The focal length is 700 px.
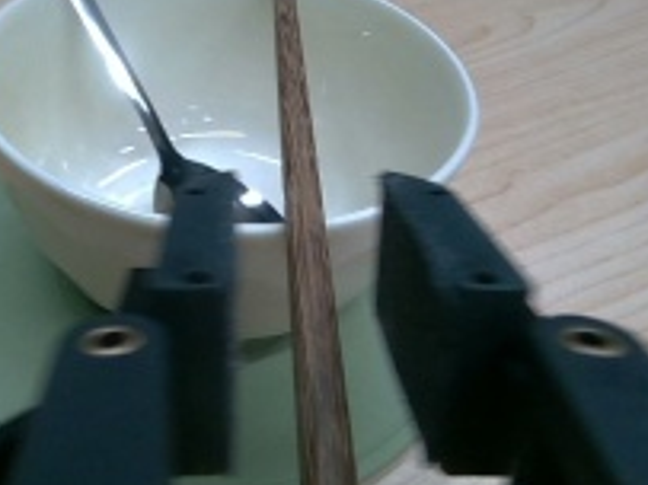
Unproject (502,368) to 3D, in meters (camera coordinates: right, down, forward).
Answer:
(0.019, 0.014, 0.079)

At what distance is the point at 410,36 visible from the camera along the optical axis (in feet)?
0.634

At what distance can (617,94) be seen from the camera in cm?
32.9

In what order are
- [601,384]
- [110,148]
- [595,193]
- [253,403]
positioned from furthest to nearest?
1. [595,193]
2. [110,148]
3. [253,403]
4. [601,384]

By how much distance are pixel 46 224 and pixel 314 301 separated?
2.90 inches

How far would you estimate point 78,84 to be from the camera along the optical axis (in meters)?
0.194

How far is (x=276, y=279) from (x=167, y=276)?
0.049 meters

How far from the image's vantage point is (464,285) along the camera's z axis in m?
0.077

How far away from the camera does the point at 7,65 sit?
0.538 ft

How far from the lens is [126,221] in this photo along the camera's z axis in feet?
0.401

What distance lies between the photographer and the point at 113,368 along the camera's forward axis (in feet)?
0.210

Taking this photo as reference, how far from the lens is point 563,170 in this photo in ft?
0.913

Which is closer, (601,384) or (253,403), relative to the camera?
(601,384)

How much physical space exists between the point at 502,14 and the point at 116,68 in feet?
0.829

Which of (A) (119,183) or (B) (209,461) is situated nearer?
(B) (209,461)

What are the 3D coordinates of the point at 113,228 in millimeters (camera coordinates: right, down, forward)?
(-39, -3, 125)

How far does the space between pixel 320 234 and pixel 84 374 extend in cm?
4.4

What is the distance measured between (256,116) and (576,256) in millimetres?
116

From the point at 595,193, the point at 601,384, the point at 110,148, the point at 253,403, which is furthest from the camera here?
the point at 595,193

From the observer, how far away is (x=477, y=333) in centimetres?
7.8

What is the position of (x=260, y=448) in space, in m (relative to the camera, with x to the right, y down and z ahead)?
(-0.016, 0.049, 0.167)

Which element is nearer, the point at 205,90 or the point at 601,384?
the point at 601,384

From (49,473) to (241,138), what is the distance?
0.182 metres
